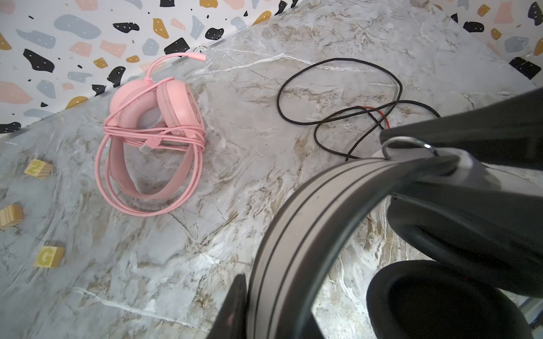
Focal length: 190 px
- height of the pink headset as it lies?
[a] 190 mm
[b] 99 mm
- b
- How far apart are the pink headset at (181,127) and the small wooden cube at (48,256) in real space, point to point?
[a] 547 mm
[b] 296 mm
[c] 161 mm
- b
